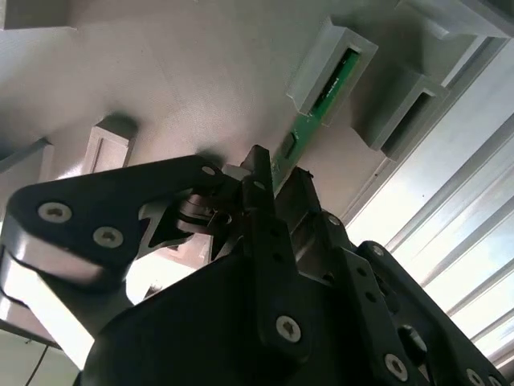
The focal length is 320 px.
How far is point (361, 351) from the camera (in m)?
0.070
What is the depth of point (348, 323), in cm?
7.9
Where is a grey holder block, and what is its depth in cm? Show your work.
Position in the image: (334, 39)
Endpoints: (306, 114), (353, 31)
Apparent size = √((353 - 306)² + (114 - 31)²) = 95 px
True size ≈ 3.5 cm
Distance = focal length · true size / apparent size = 320 · 3.5 / 95 = 11.8 cm
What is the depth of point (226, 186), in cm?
12.1
